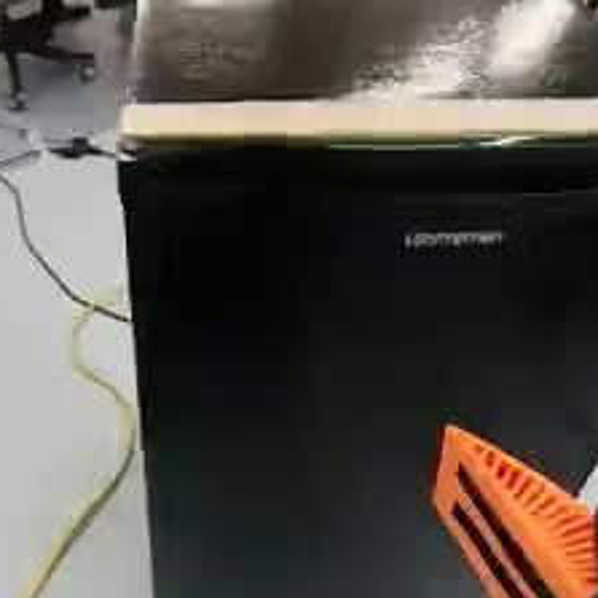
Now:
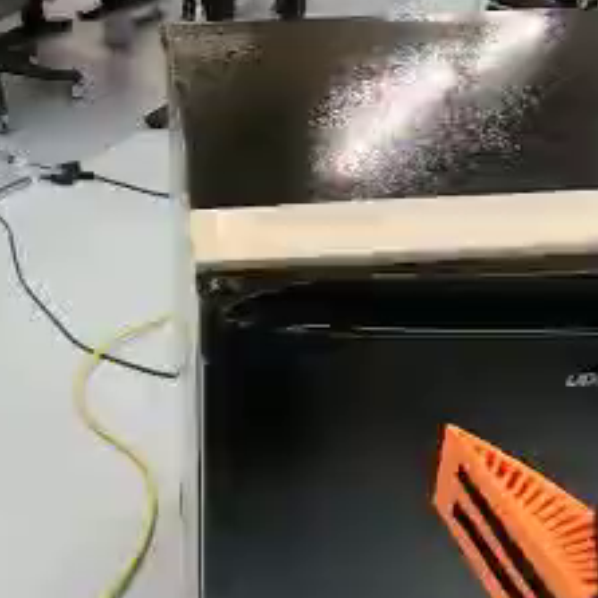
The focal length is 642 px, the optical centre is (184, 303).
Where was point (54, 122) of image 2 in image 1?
[68, 101]
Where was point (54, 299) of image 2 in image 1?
[56, 258]
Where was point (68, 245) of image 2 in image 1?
[71, 212]
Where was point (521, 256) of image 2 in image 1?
[376, 139]
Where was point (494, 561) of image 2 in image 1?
on the gripper
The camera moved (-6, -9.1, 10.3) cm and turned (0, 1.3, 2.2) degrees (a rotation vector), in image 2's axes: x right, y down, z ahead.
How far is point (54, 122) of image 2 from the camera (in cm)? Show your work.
In image 1: (68, 101)
Lens distortion: small
Without the rotation = (68, 101) rotated by (0, -1.3, -2.2) degrees = (45, 105)
Disparity in y = 105 - 122 = -17 px
Pixels from centre = 105 - 303 = -198 px
Depth = (focal length * move down - pixels from centre * move ahead) / disparity = (642 * (-9.1) - (-198) * 10.3) / (-17) = (-5842.2 - (-2039.4)) / (-17) = -3802.8 / (-17) = 223.7 cm
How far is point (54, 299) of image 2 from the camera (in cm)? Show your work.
In image 1: (56, 258)
Lens distortion: small
Without the rotation = (56, 258) rotated by (0, -1.3, -2.2) degrees = (39, 263)
Disparity in y = 263 - 299 = -36 px
Pixels from centre = 263 - 303 = -40 px
Depth = (focal length * move down - pixels from centre * move ahead) / disparity = (642 * (-9.1) - (-40) * 10.3) / (-36) = (-5842.2 - (-412)) / (-36) = -5430.2 / (-36) = 150.8 cm
